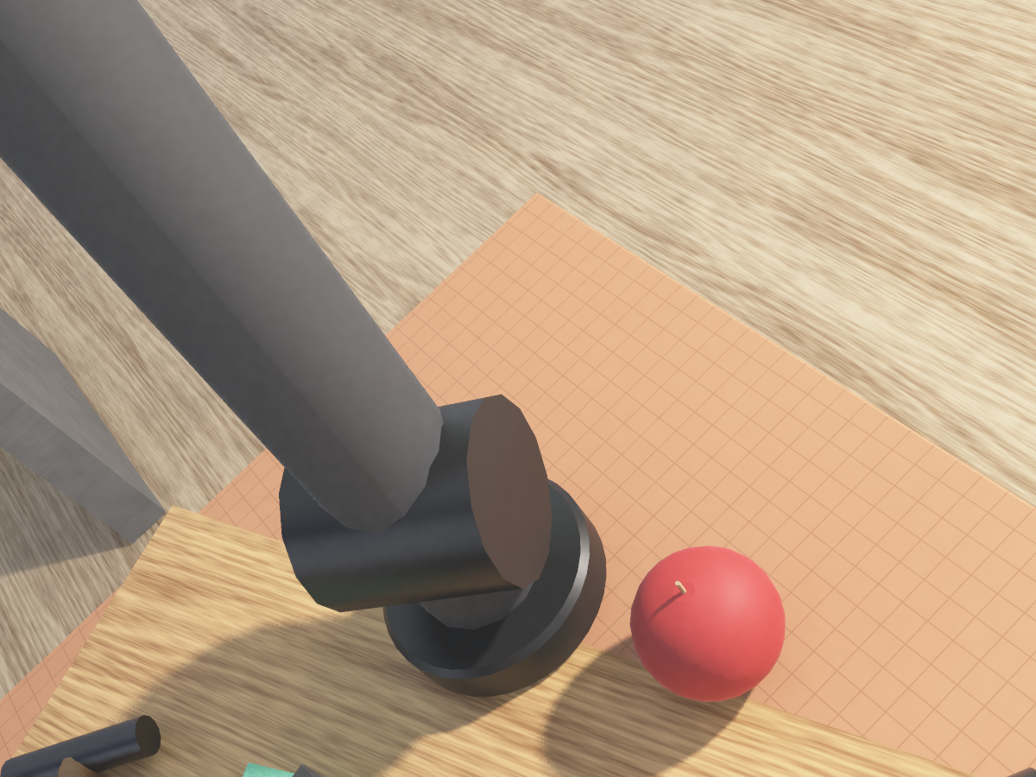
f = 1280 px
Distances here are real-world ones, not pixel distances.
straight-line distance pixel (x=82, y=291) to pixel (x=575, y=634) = 182.3 cm
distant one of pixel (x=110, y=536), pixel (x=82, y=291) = pixel (x=82, y=291)
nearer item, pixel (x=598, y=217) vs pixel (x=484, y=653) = pixel (x=484, y=653)
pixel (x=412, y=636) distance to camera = 76.4 cm
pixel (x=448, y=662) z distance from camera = 74.2 cm
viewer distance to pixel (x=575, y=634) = 74.2 cm
